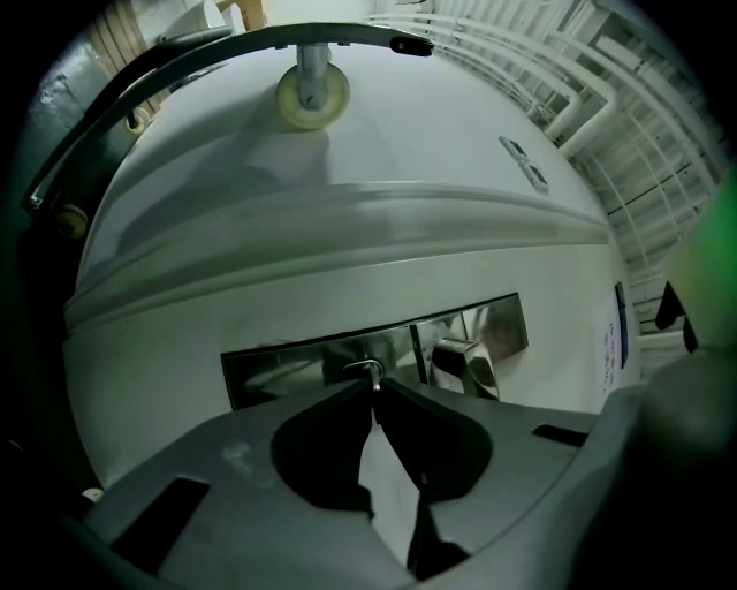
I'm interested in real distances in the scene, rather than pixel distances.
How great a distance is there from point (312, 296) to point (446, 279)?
0.129 metres

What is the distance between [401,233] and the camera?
7.04 inches

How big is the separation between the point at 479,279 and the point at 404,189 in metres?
0.141

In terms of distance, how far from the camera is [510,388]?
15.4 cm

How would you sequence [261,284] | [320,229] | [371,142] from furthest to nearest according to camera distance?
[371,142], [320,229], [261,284]

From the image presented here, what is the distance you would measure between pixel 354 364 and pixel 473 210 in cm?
24.0

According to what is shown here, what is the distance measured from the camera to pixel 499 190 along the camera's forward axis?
0.227m

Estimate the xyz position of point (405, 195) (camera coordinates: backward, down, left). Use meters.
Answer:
(-0.195, -0.121, -0.043)

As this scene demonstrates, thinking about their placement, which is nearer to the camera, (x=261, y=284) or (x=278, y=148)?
(x=261, y=284)

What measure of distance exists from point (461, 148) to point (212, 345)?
1.608ft

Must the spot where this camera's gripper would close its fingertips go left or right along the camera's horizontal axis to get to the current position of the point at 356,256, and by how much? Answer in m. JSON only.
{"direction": "left", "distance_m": 0.022}

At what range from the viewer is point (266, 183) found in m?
0.189

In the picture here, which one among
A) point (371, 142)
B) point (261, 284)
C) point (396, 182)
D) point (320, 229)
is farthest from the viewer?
point (371, 142)

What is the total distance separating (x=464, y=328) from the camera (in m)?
0.149

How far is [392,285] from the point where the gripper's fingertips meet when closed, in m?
0.079

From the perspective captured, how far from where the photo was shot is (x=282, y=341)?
0.441 feet

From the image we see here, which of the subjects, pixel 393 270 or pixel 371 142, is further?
pixel 371 142

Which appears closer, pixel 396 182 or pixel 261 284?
pixel 261 284

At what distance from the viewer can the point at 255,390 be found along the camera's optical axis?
119mm

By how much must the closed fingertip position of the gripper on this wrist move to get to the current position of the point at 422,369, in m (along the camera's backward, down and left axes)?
(-0.025, 0.009, -0.034)

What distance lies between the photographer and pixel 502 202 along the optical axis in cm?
21.8

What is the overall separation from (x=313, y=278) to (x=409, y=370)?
11.5 centimetres

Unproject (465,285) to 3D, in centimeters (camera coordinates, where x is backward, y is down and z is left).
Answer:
(-16.8, -0.9, -9.8)

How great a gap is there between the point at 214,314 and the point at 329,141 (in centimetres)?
29.5

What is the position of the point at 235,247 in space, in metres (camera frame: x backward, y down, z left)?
(-0.154, -0.049, 0.143)

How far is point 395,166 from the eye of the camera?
0.717 feet
